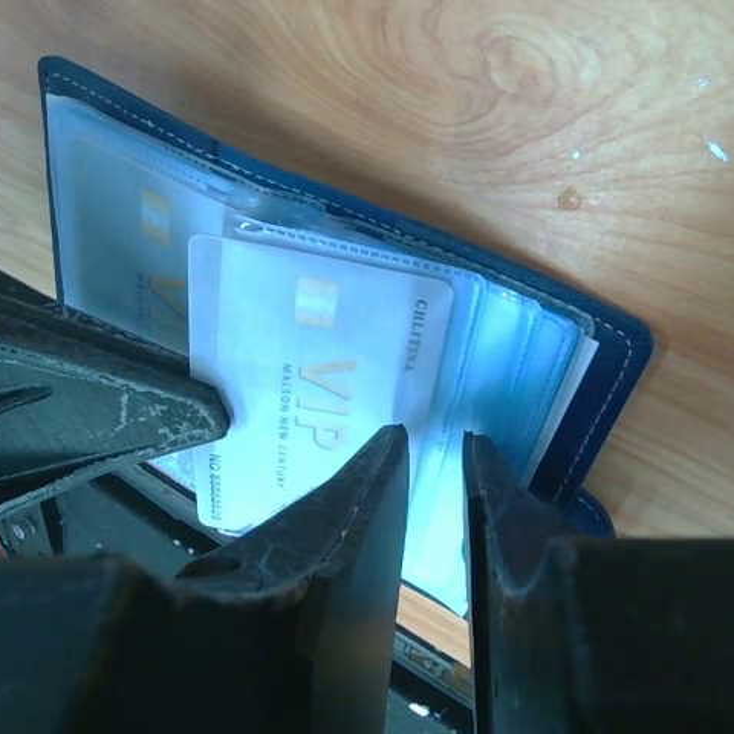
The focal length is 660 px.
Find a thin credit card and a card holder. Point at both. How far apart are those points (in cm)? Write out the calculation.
Thin credit card: at (320, 328), depth ≈ 14.2 cm
Card holder: at (302, 205), depth ≈ 14.0 cm
Gap in the image plane ≈ 2.6 cm
Depth gap = 14.2 - 14.0 = 0.2 cm
Distance = √(gap in the image plane² + depth gap²) = √(2.6² + 0.2²) = 2.6 cm
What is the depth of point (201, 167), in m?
0.141
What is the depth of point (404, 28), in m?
0.128
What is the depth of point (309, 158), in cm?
15.2
